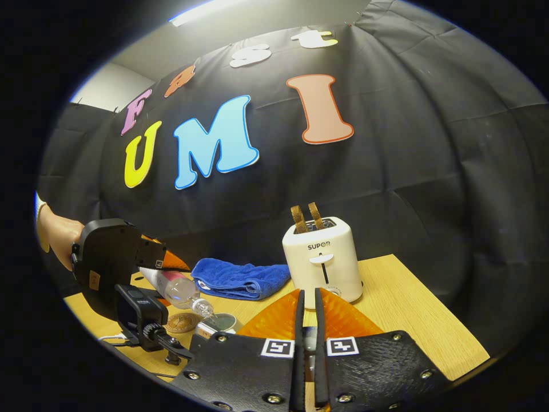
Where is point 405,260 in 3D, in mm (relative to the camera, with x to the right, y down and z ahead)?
(370, 182, 406)

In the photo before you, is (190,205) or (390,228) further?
(190,205)

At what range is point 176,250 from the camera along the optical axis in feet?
2.117

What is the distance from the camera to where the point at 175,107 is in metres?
0.644

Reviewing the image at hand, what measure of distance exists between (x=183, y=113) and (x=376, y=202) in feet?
2.748

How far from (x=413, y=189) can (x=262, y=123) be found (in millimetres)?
504

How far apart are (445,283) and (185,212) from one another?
91.3 centimetres

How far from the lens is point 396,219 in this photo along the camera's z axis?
42.2 centimetres

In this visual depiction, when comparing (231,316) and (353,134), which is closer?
(231,316)

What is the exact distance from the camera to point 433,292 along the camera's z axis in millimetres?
329

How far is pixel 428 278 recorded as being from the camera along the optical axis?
1.162 feet

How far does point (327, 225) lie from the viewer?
35.6 cm

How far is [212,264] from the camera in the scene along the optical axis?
0.588 metres

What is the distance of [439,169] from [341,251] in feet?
1.337

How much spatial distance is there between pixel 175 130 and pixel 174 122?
59mm

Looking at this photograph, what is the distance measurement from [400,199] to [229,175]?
20.21 inches

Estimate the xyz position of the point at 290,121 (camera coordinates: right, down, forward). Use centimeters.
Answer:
(4.0, -29.5, 50.7)

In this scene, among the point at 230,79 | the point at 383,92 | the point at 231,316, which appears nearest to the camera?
the point at 231,316

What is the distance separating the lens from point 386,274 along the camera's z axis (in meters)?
0.332

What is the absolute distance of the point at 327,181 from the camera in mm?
497

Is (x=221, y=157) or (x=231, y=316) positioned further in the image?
(x=221, y=157)

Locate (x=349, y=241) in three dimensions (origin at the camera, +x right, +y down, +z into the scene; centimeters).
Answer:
(11.8, 6.4, 26.7)

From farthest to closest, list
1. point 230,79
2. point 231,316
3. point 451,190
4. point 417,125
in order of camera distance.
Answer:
point 230,79
point 417,125
point 451,190
point 231,316
